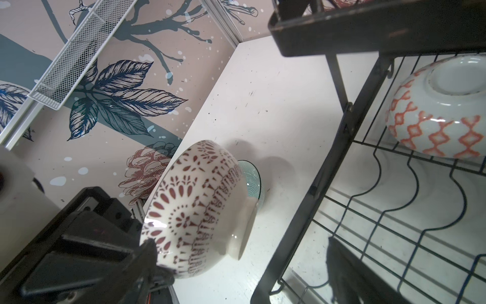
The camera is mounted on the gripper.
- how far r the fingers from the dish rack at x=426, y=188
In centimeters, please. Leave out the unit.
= 24.3
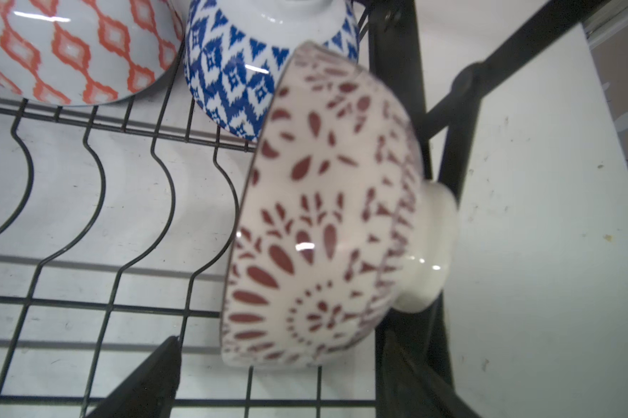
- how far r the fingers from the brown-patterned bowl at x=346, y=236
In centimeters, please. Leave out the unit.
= 6.5
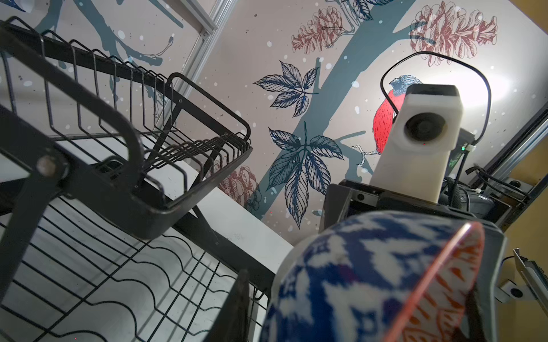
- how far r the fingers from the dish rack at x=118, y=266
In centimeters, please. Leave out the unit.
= 29.8
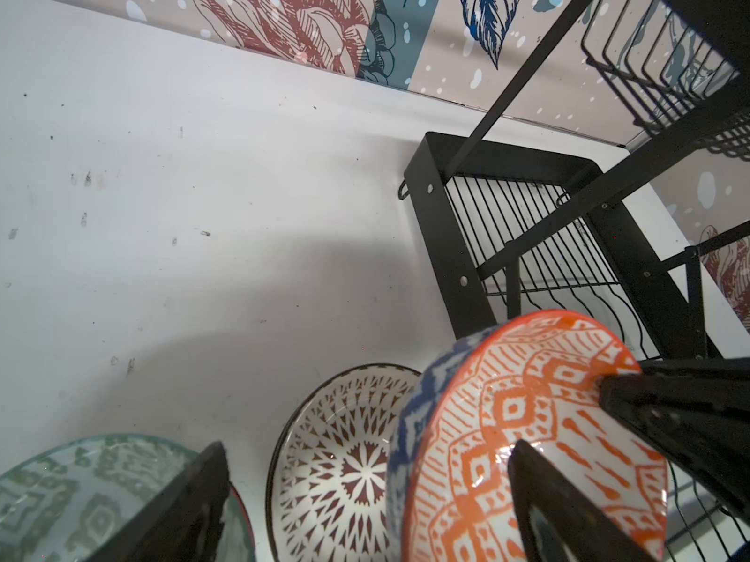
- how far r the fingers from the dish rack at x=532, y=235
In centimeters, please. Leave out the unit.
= 17.5
